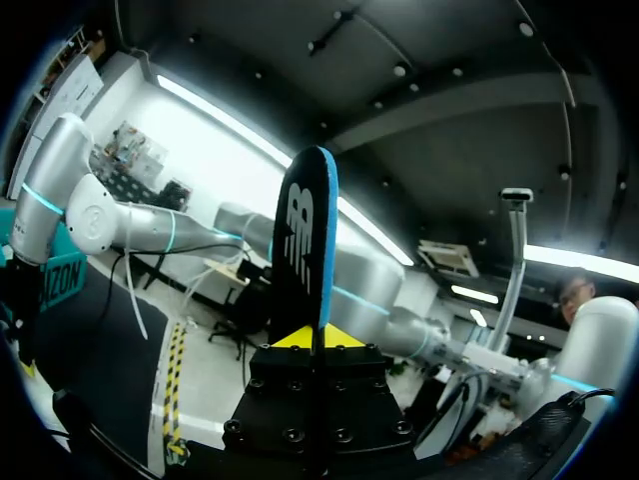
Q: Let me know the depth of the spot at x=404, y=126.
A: 178.0 cm
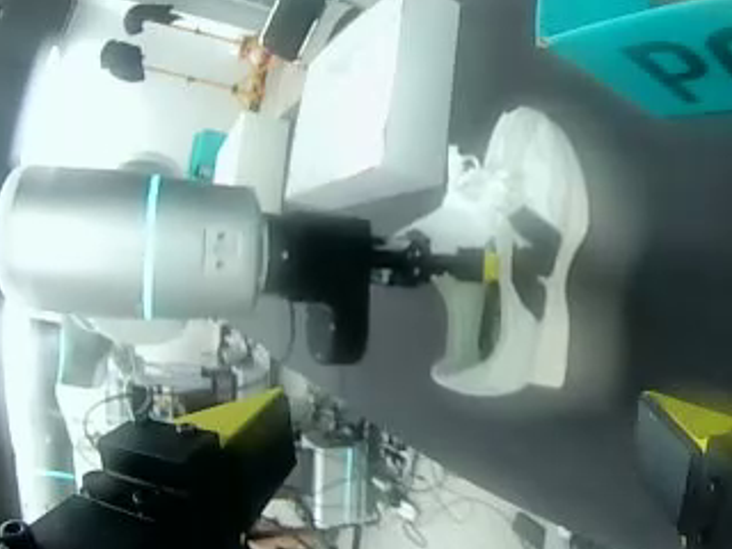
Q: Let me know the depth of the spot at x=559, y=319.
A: 42.5 cm
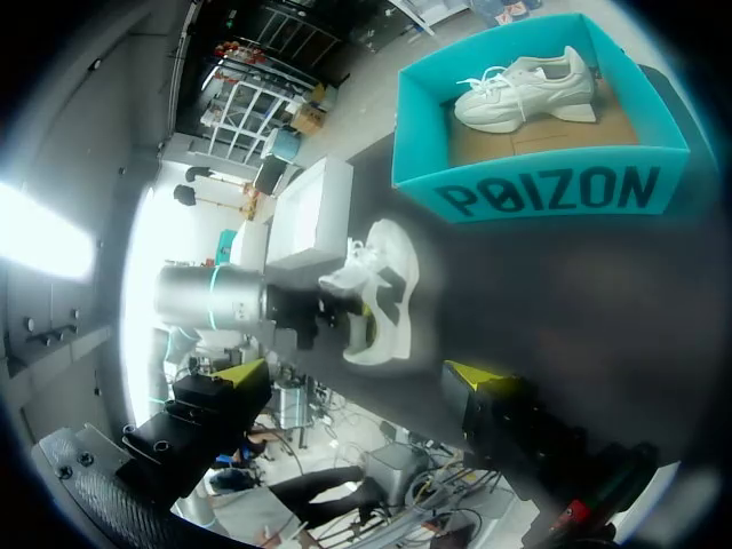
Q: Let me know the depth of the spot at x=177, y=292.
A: 27.8 cm
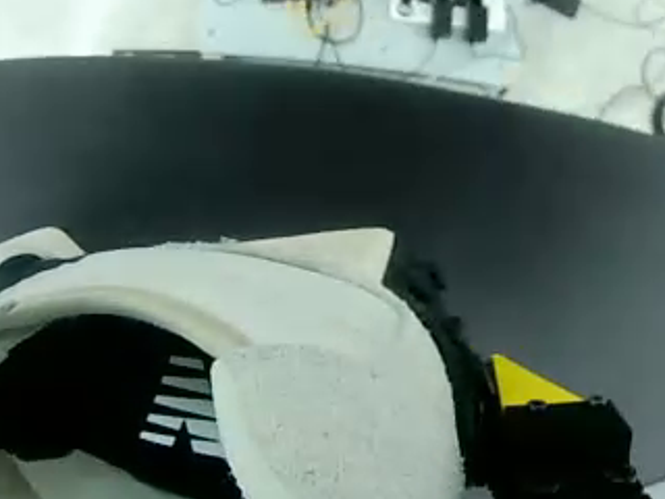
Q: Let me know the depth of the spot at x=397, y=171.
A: 30.1 cm
